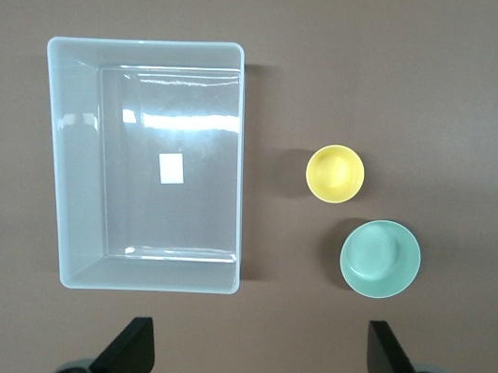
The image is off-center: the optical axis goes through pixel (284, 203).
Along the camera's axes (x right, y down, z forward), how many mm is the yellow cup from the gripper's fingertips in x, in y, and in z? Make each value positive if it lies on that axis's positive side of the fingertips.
(87, -115, 391)

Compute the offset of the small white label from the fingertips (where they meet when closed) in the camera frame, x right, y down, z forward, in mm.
(-162, -126, 395)

